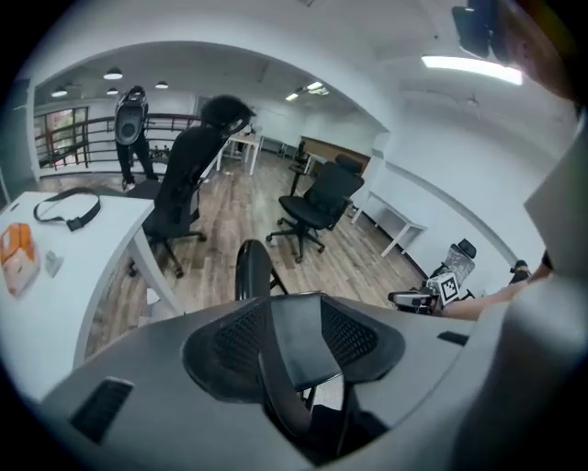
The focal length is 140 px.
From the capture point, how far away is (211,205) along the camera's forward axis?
5.258ft

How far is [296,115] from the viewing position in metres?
5.141

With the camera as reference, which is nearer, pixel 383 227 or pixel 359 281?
pixel 359 281

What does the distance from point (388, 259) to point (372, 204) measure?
5.517 ft

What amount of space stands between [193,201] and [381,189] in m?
3.639

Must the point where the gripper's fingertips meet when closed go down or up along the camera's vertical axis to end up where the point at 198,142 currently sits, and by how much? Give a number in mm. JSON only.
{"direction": "up", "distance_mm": 407}

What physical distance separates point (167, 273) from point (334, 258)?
5.421 ft

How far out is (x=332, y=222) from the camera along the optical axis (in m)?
1.339

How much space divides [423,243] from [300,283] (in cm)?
256.2

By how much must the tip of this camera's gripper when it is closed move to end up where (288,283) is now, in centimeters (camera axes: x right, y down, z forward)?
(-4.9, 39.8, 102.6)

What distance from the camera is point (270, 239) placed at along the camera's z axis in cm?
146.0

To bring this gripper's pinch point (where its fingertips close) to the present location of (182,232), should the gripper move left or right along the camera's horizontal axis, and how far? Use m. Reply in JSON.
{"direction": "left", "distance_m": 0.705}

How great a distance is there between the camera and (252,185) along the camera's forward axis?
8.201 ft

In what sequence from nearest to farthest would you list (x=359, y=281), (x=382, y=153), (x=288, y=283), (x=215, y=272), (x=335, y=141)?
1. (x=215, y=272)
2. (x=288, y=283)
3. (x=359, y=281)
4. (x=382, y=153)
5. (x=335, y=141)

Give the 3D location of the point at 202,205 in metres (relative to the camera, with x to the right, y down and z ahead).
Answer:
(-1.136, -0.315, 1.538)

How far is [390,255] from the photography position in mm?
2189

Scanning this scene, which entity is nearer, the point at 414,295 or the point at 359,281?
the point at 414,295

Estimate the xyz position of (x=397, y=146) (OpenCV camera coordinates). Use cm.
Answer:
(235.6, -191.5, 243.1)

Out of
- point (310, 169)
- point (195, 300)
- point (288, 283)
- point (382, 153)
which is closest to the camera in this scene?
point (195, 300)

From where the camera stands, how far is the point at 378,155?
2888 mm

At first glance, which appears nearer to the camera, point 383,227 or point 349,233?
point 349,233

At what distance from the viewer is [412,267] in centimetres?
212.9

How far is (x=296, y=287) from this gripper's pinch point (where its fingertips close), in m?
1.107

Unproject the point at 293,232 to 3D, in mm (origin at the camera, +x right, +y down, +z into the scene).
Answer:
(-2, 15, 1515)

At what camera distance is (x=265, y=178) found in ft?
9.943

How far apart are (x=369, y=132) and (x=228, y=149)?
14.587ft

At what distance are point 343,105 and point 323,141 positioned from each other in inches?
61.10
